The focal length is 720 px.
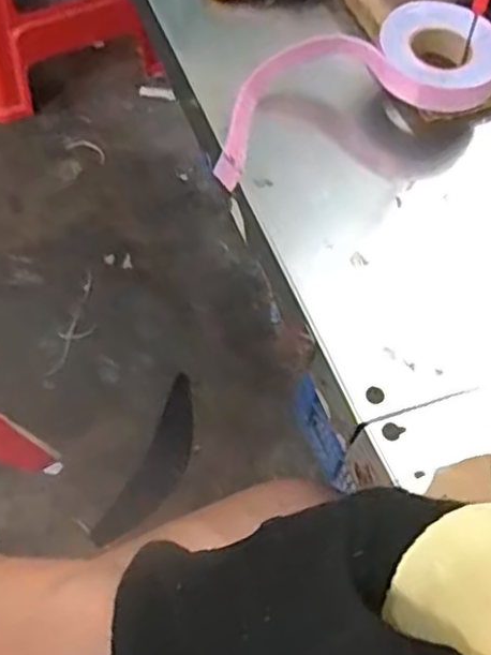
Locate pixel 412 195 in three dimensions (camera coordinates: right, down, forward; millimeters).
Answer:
(107, -84, 468)

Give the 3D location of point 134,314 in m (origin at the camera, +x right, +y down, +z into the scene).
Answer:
(-0.187, -0.020, 1.245)

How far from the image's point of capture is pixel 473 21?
0.472 metres

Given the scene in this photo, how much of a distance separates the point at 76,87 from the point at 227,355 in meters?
0.653

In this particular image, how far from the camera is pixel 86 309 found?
4.111ft

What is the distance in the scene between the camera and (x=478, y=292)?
1.402 feet

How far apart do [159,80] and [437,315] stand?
124.4cm

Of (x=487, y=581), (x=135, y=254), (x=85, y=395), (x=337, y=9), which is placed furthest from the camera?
(x=135, y=254)

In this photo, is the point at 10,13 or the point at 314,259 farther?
the point at 10,13

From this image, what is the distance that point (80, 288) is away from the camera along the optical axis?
1.273 metres

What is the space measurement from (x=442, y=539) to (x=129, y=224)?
121.9 centimetres

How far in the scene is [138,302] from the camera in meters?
1.256

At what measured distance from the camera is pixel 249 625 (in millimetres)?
186

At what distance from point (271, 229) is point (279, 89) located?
0.362ft

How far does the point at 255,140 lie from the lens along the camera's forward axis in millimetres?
471

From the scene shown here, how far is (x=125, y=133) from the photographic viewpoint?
4.701ft

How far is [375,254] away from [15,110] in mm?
1193

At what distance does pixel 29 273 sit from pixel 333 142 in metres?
0.903

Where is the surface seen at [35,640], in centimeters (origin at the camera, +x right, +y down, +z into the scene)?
(-6.6, 9.8, 22.3)

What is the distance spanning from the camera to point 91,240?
51.98 inches

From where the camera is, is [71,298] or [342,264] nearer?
[342,264]

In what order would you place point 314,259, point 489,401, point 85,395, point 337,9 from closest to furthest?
point 489,401 → point 314,259 → point 337,9 → point 85,395

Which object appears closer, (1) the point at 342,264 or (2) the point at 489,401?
(2) the point at 489,401
